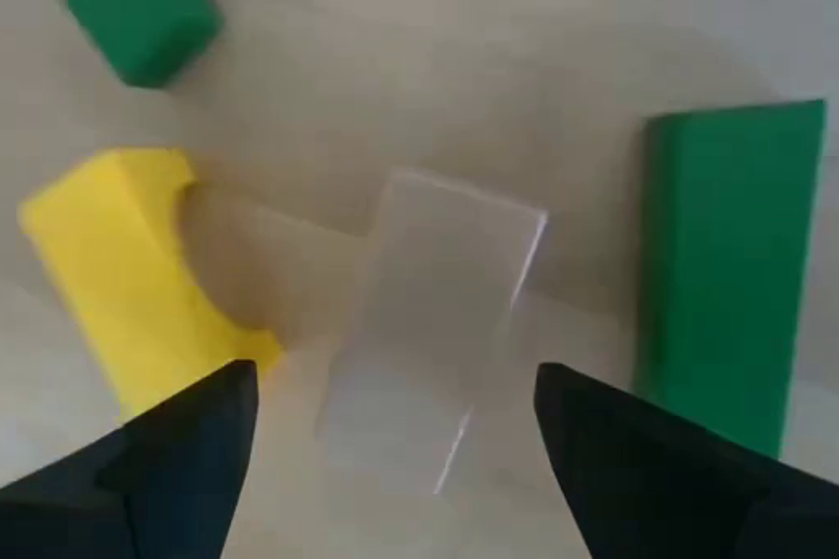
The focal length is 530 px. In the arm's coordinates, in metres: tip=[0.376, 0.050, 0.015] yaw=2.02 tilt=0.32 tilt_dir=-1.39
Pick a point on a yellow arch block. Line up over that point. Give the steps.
Yellow arch block: at (129, 268)
Where the gripper would land: (405, 373)
Offset right in the image ≈ -0.061 m
Offset up in the image ≈ 0.019 m
Image right, in the arm's axes = (cos(yaw), sin(yaw)) = (cos(2.02), sin(2.02)) = (-0.434, 0.901)
Image up, in the arm's axes = (-sin(yaw), cos(yaw)) = (-0.901, -0.434)
Move = offset right × image right + offset up × image up = -0.061 × (-0.434, 0.901) + 0.019 × (-0.901, -0.434) = (0.009, -0.063) m
Target = tip + move = (0.376, 0.050) + (0.009, -0.063) = (0.385, -0.013) m
Distance to move = √(0.009² + (-0.063)²) = 0.064 m
Lined up before moving (within 0.02 m)? 0.064 ≥ 0.02, so no
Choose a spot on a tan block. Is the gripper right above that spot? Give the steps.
Tan block: at (439, 317)
Where the gripper would land: (405, 373)
Offset right in the image ≈ 0.006 m
Offset up in the image ≈ 0.013 m
Image right, in the arm's axes = (cos(yaw), sin(yaw)) = (cos(2.02), sin(2.02)) = (-0.434, 0.901)
Image up, in the arm's axes = (-sin(yaw), cos(yaw)) = (-0.901, -0.434)
Move = offset right × image right + offset up × image up = 0.006 × (-0.434, 0.901) + 0.013 × (-0.901, -0.434) = (-0.014, 0.000) m
Target = tip + move = (0.376, 0.050) + (-0.014, 0.000) = (0.362, 0.050) m
Distance to move = √((-0.014)² + 0.000²) = 0.014 m
Lined up (within 0.02 m)? 0.014 < 0.02, so yes
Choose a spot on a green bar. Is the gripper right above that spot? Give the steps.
Green bar: at (727, 244)
Where the gripper would land: (405, 373)
Offset right in the image ≈ 0.057 m
Offset up in the image ≈ 0.029 m
Image right, in the arm's axes = (cos(yaw), sin(yaw)) = (cos(2.02), sin(2.02)) = (-0.434, 0.901)
Image up, in the arm's axes = (-sin(yaw), cos(yaw)) = (-0.901, -0.434)
Move = offset right × image right + offset up × image up = 0.057 × (-0.434, 0.901) + 0.029 × (-0.901, -0.434) = (-0.051, 0.039) m
Target = tip + move = (0.376, 0.050) + (-0.051, 0.039) = (0.325, 0.089) m
Distance to move = √((-0.051)² + 0.039²) = 0.064 m
Lined up (within 0.02 m)? 0.064 ≥ 0.02, so no
